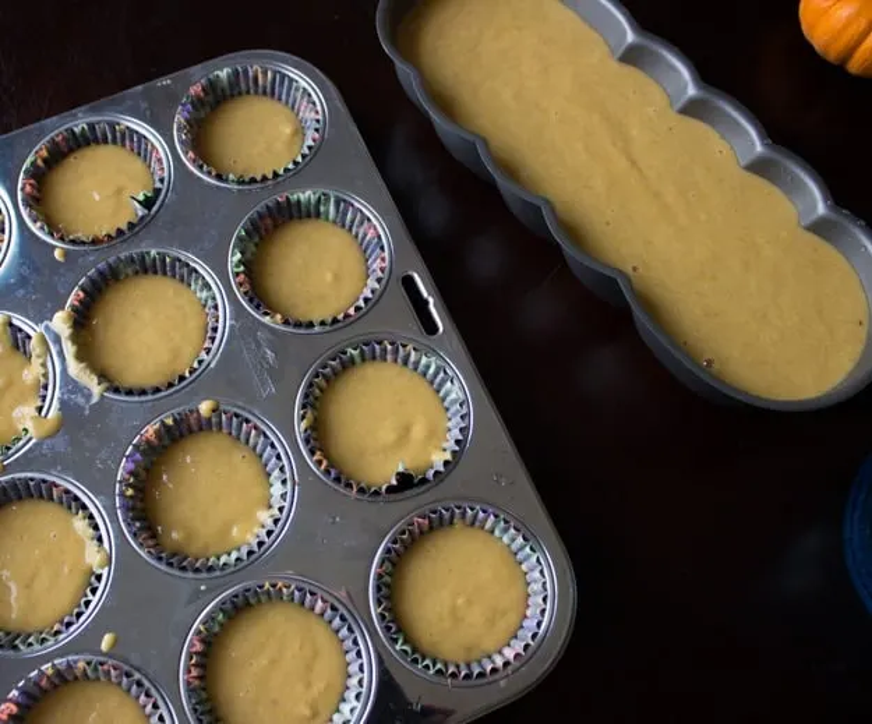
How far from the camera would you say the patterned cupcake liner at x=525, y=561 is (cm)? The depth is 53.9 cm.
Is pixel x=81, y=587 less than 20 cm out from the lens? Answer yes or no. No
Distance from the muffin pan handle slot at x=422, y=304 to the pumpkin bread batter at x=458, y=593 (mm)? Estimated: 121 mm.
